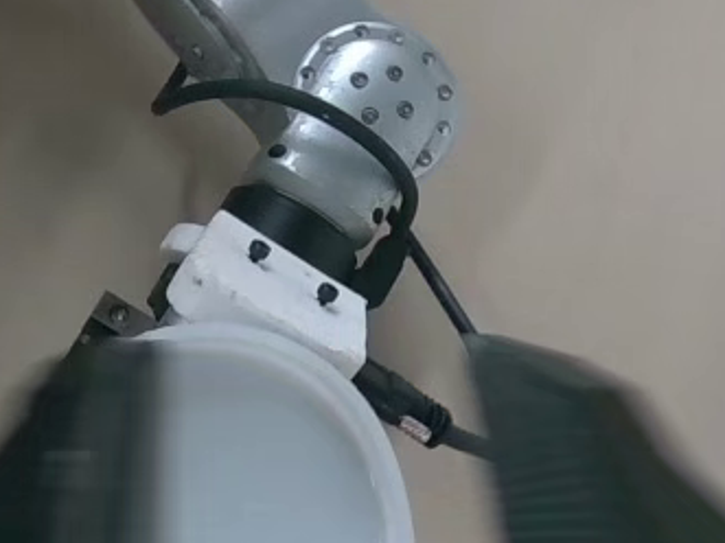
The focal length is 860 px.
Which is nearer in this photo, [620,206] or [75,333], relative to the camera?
[75,333]

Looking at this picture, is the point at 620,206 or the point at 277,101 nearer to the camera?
the point at 277,101

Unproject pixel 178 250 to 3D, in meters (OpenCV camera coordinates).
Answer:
(-0.054, -0.006, 0.247)

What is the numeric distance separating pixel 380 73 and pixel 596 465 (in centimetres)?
21.1

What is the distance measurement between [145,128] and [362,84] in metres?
0.104

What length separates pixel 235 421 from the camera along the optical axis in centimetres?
13.8

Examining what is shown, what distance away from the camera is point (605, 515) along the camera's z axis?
0.242 feet

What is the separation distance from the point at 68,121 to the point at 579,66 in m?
0.263

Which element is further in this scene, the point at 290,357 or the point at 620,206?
the point at 620,206

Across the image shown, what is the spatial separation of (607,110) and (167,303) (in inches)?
12.22

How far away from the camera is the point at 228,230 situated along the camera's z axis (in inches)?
8.54

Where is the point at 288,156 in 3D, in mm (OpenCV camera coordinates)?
(-23, -35, 261)

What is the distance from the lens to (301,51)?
271 millimetres

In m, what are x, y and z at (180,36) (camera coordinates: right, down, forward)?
(-0.060, -0.078, 0.278)

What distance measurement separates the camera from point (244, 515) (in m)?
0.138

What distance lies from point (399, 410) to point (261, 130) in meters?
0.112

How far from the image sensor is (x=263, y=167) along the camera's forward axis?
10.42 inches

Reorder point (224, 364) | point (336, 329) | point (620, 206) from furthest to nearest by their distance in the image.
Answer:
point (620, 206) > point (336, 329) > point (224, 364)

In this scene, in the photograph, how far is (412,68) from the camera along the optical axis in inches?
10.90

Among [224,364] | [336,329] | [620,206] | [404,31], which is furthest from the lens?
[620,206]

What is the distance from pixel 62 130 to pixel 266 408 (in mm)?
214

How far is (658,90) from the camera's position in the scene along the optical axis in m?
0.469

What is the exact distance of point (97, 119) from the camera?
1.055 ft
